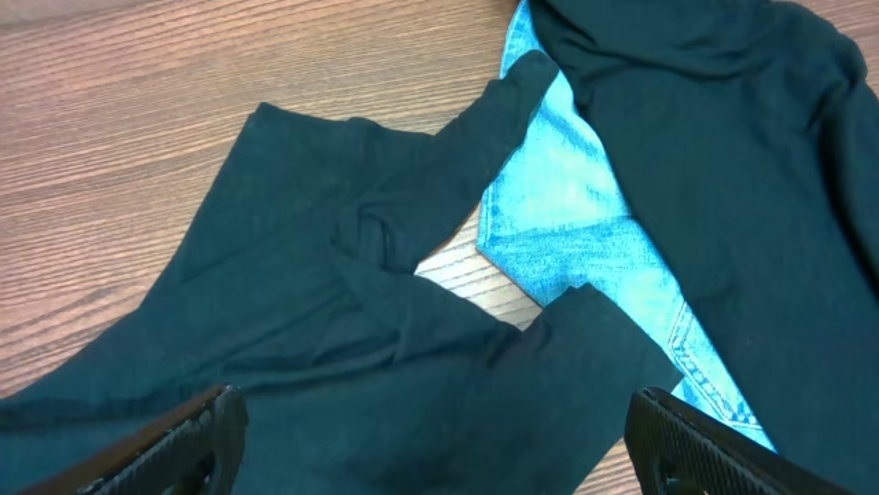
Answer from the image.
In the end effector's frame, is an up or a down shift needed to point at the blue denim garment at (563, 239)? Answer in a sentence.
To aim directly at the blue denim garment at (563, 239), the end effector must shift, in its own frame, down.
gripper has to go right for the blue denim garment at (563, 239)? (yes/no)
yes
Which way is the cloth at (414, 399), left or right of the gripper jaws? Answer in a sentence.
The cloth at (414, 399) is positioned to the gripper's left.
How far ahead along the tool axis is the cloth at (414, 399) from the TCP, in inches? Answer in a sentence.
The gripper's remaining advance to be level with the cloth at (414, 399) is 6.6 in.
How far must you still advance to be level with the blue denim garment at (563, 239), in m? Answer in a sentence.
The blue denim garment at (563, 239) lies ahead of the gripper tips, along the gripper axis, by 0.236 m.
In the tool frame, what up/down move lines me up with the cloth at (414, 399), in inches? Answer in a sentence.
In the gripper's frame, the vertical correction needed to align with the cloth at (414, 399) is 6.2 in down.
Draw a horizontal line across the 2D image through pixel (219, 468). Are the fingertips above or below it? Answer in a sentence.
In the 2D image, the fingertips are above pixel (219, 468).
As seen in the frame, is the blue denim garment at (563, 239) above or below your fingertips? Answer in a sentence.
The blue denim garment at (563, 239) appears above the fingertips in the frame.
